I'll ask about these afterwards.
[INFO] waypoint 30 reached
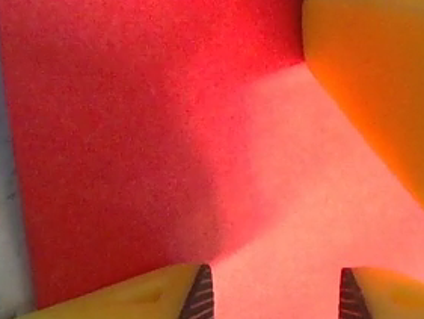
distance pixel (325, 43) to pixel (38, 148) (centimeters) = 5
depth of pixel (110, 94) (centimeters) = 8
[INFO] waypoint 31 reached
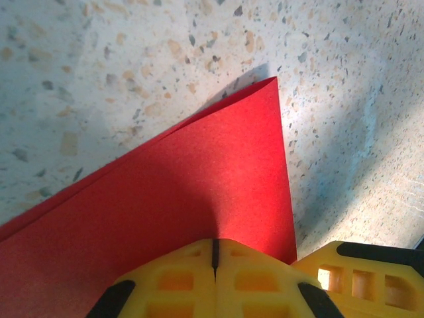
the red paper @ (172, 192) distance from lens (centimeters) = 7
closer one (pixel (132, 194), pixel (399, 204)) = pixel (132, 194)
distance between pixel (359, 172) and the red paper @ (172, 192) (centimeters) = 13
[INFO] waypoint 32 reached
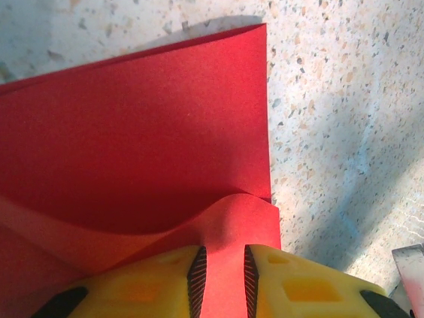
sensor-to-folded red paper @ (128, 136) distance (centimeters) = 6
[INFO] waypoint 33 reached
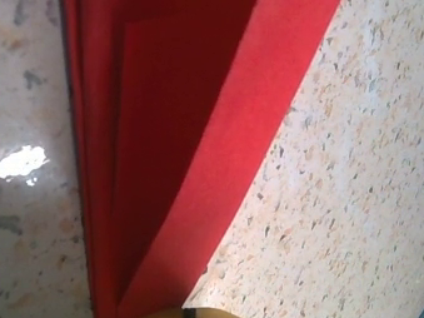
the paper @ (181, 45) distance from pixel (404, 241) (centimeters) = 19
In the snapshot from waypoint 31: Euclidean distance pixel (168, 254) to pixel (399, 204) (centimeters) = 25
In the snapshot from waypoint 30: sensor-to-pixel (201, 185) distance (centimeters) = 9
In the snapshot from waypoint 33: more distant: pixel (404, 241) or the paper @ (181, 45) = pixel (404, 241)
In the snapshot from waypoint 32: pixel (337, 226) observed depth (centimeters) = 16
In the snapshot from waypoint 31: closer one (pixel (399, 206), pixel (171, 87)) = pixel (171, 87)
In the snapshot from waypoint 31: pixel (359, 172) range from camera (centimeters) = 15
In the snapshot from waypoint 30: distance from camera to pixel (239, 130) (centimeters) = 10
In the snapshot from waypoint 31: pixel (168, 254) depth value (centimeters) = 8
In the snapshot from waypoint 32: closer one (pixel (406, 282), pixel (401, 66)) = pixel (406, 282)
